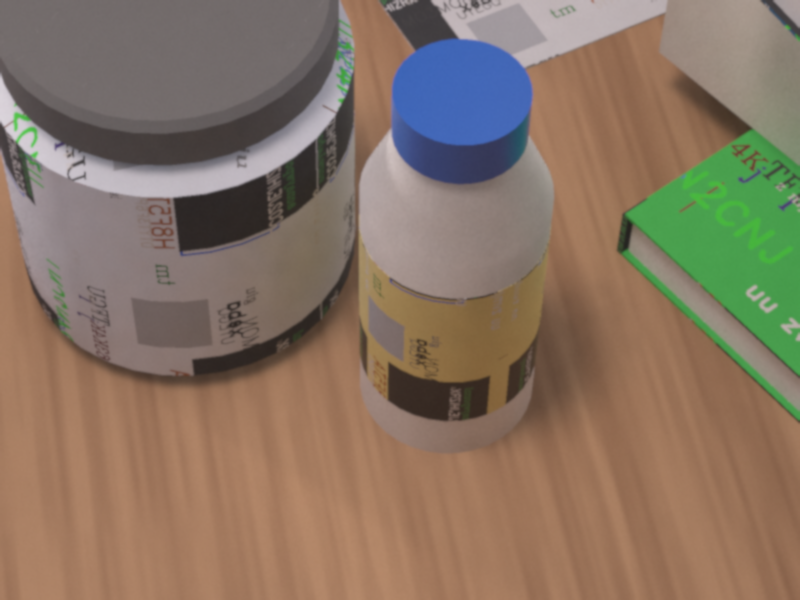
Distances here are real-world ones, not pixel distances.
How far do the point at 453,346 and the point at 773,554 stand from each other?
0.10 metres

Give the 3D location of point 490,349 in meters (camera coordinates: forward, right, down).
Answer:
(0.498, 0.021, 0.012)

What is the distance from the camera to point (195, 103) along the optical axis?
1.540ft

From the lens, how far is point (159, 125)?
1.531ft

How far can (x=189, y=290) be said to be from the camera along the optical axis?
50.9cm

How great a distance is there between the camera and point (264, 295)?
0.52m

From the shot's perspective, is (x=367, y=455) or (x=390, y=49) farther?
(x=390, y=49)

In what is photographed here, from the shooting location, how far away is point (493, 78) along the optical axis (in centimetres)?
45.7

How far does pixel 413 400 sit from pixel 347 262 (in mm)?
51

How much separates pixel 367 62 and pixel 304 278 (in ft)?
0.34

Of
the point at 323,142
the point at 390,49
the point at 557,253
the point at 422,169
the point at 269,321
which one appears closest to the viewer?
the point at 422,169

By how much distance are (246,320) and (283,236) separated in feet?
0.09

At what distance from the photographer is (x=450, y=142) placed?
0.45 m

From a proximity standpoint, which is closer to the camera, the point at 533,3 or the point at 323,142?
the point at 323,142

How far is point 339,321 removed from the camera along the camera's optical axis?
0.56m

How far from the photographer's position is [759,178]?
0.56 metres

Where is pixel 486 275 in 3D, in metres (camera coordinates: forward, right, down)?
(0.473, 0.019, -0.005)
